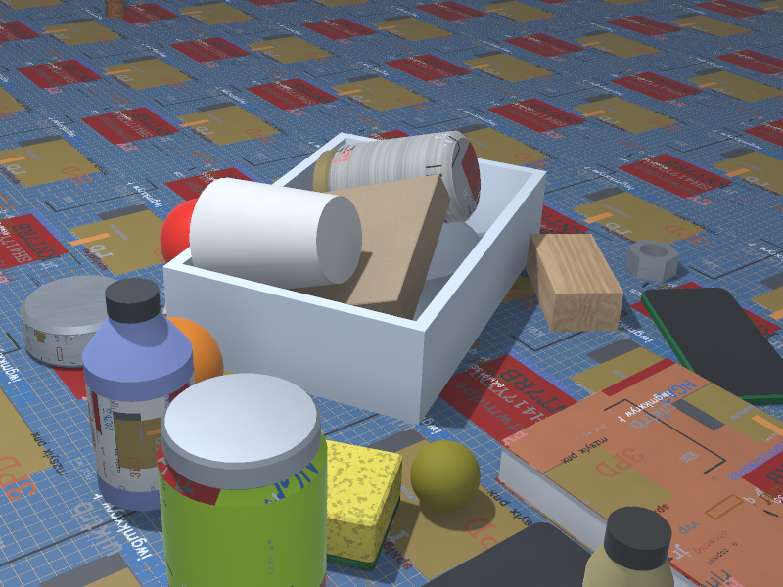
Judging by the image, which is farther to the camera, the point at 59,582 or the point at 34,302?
the point at 34,302

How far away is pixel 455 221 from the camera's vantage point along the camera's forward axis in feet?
2.842

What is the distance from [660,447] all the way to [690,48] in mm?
1034

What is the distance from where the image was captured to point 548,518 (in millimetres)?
650

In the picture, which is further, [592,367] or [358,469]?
[592,367]

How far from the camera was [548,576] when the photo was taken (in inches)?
23.47

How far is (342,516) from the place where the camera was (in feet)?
1.941

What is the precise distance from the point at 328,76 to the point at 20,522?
0.868 m

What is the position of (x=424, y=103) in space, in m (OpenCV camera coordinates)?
(0.040, -0.234, 1.304)

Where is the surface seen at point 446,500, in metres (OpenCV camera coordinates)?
(0.033, 0.123, 0.632)

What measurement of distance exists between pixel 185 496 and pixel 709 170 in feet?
2.767

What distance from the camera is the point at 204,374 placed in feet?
2.278

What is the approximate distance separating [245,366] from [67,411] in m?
0.126

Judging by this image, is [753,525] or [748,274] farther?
[748,274]

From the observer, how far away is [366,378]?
2.392 ft

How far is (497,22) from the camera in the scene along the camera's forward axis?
1.638 meters

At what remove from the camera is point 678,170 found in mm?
1145
